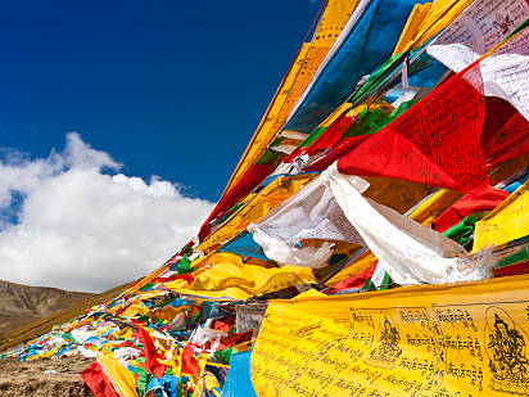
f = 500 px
Query: How far away from the viewer does the fabric flag cloth at 405,240 sit?
Result: 1.34 m
